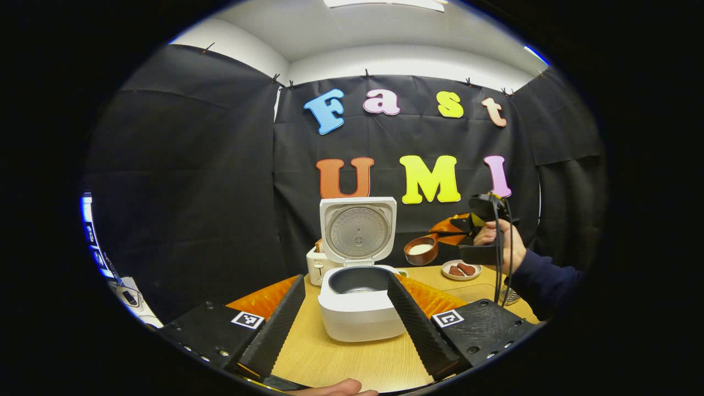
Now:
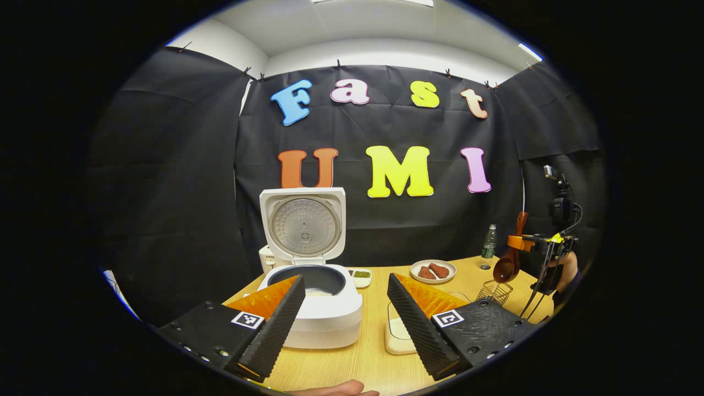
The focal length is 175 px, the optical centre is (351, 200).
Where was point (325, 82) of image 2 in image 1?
[356, 92]
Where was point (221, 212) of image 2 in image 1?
[260, 217]
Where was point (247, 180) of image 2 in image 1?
[285, 187]
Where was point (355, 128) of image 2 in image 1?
[388, 138]
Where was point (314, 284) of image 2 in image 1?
[365, 284]
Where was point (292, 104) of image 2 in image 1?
[327, 114]
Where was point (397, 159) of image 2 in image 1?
[428, 168]
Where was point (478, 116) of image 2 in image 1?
[498, 124]
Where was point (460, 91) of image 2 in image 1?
[481, 100]
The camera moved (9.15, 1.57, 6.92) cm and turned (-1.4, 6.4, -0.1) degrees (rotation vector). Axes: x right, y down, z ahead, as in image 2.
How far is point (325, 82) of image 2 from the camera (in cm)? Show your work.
Same point in image 1: (356, 92)
Lens distortion: too large to triangulate
Depth by eye: about 87.1 cm
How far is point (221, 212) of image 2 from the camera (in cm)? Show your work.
Same point in image 1: (260, 217)
Lens distortion: too large to triangulate
Depth by eye: about 73.8 cm
